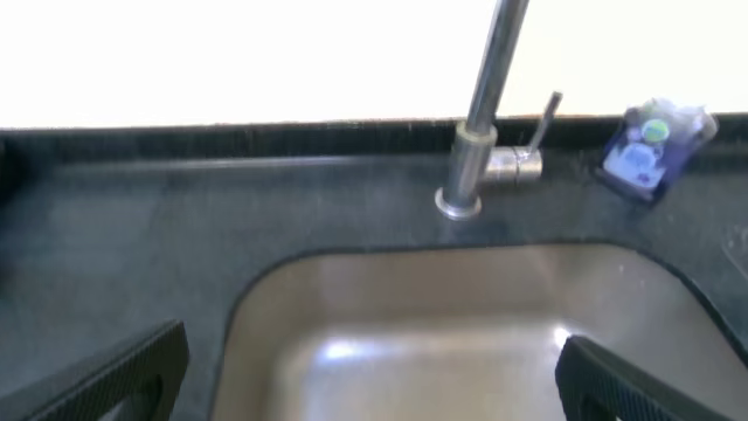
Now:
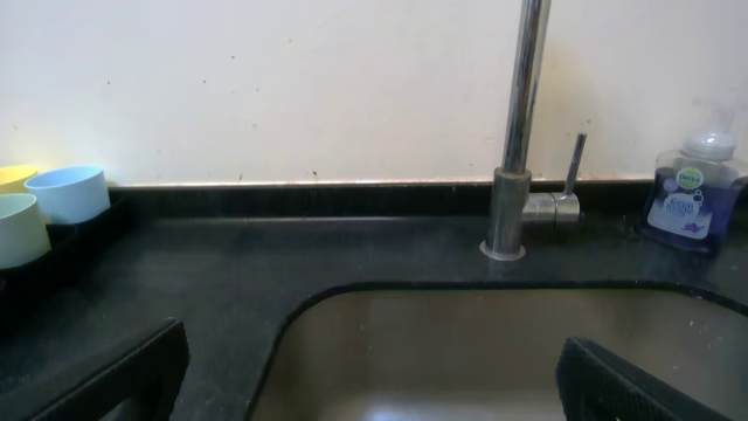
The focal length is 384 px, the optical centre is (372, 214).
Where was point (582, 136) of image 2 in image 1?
[557, 95]
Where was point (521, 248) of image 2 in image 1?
[478, 200]
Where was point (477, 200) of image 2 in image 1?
[435, 137]
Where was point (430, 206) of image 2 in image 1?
[383, 144]
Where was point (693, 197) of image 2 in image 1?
[653, 149]
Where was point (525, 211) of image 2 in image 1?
[486, 170]
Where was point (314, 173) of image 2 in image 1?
[247, 108]
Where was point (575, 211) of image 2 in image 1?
[537, 169]
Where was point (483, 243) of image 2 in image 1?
[439, 194]
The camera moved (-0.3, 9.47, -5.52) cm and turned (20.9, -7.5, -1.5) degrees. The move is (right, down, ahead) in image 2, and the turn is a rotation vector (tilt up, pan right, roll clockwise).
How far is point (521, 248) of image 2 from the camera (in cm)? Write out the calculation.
Same point in image 1: (478, 200)
Lens distortion: small
Without the rotation = (478, 200) rotated by (-20.9, 7.5, 1.5) degrees = (542, 352)
Disparity in y = 352 - 248 = 104 px
Pixels from centre = 352 - 214 = 138 px
Depth = (focal length * move down - pixels from centre * move ahead) / disparity = (384 * 9.47 - 138 * (-5.52)) / 104 = (3636.48 - (-761.76)) / 104 = 4398.24 / 104 = 42.3 cm
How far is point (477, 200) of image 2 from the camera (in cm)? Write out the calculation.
Same point in image 1: (435, 137)
Lens distortion: small
Without the rotation = (435, 137) rotated by (-20.9, 7.5, 1.5) degrees = (488, 281)
Disparity in y = 281 - 200 = 81 px
Pixels from centre = 281 - 214 = 67 px
Depth = (focal length * move down - pixels from centre * move ahead) / disparity = (384 * 9.47 - 67 * (-5.52)) / 81 = (3636.48 - (-369.84)) / 81 = 4006.32 / 81 = 49.5 cm
